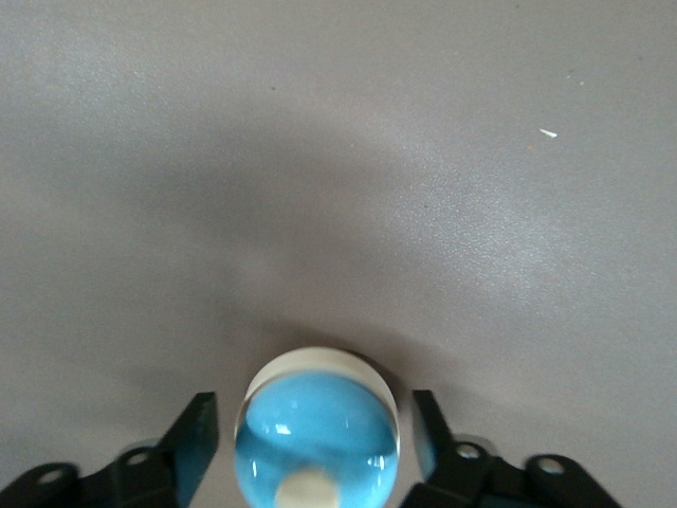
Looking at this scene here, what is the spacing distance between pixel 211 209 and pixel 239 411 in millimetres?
77

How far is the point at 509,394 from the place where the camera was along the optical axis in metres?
0.16

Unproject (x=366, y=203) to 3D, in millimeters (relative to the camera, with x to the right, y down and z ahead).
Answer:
(10, -20, 155)

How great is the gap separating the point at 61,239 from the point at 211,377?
0.266 feet

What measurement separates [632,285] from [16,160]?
0.797ft

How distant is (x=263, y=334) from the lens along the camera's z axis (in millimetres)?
163

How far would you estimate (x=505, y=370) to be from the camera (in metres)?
0.16

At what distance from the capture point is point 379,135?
0.499ft

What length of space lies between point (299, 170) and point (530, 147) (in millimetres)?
86

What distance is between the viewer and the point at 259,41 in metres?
0.15

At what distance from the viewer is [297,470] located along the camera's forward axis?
12.8 centimetres

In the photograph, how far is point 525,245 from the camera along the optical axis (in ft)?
0.51

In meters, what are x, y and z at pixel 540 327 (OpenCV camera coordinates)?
(0.077, 0.028, 0.157)

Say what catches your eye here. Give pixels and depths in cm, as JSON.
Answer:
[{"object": "bell", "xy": [317, 434], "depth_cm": 13.1}]

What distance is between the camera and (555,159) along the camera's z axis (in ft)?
0.49
